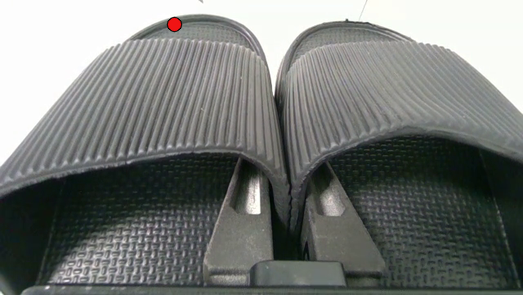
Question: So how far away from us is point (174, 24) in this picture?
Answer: 16.9 centimeters

